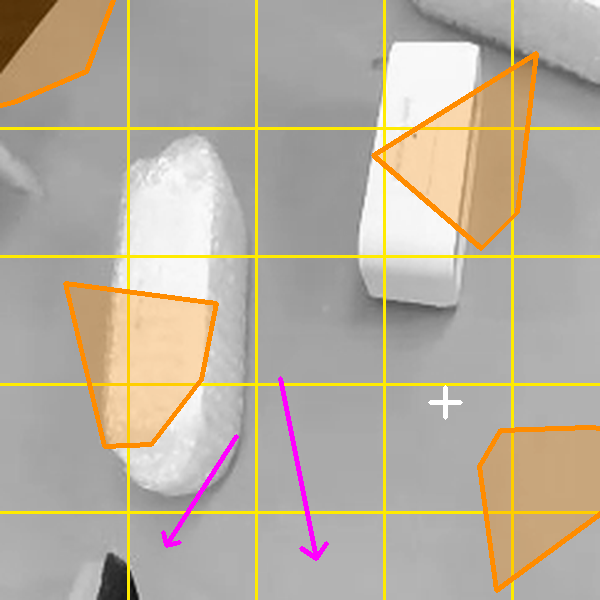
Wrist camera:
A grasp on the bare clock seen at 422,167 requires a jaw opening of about 5.2 cm.
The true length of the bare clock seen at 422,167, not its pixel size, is 13.9 cm.
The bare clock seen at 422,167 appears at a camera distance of 43.7 cm.
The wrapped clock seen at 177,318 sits 41.7 cm from the camera.
